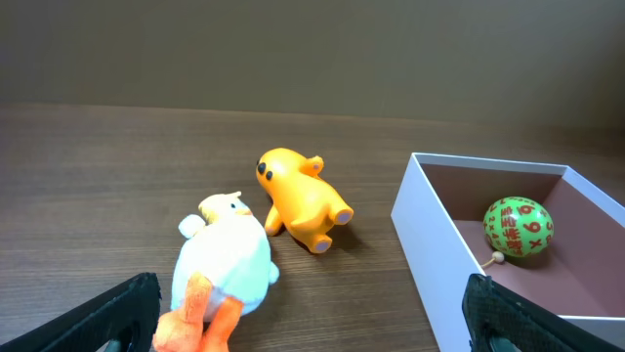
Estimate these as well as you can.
**Should the hand be moved left or right to match up with the green ball?**
right

**Figure out the distance from the fingertips to the orange toy @ (309,208).**
roughly 21.1 cm

**Determine the axial distance between the fingertips and the green ball.**
roughly 20.2 cm

